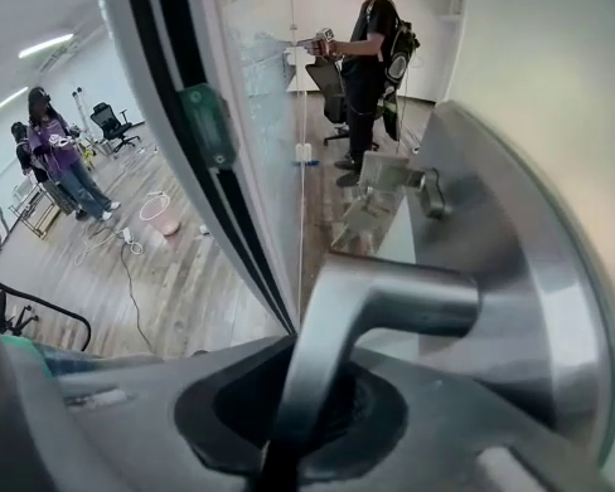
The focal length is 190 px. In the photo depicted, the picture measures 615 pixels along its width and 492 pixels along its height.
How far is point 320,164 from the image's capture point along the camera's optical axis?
71.29 inches

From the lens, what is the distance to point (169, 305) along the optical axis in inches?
38.82

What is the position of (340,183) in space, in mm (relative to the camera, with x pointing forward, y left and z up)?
(1618, -296, 552)

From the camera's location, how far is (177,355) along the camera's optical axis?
0.828 m

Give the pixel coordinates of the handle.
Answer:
(335, 346)

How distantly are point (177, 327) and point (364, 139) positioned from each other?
1.807 metres

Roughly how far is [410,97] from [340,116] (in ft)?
10.406

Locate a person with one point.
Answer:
[364,55]

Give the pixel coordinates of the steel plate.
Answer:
(523, 296)

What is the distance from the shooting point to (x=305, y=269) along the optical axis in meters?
1.187

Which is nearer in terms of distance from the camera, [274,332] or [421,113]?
[274,332]

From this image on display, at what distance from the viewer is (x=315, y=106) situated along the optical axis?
282.8cm

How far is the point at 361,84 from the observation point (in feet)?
3.230

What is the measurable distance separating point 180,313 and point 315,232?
1.014m

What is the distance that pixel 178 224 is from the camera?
1.317m

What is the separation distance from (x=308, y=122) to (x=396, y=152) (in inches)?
51.08

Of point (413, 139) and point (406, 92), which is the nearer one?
point (413, 139)

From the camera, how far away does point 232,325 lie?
0.933m

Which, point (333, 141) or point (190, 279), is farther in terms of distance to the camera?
point (333, 141)

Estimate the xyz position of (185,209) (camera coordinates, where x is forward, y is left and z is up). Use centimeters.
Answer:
(143.2, 103.0, 30.6)
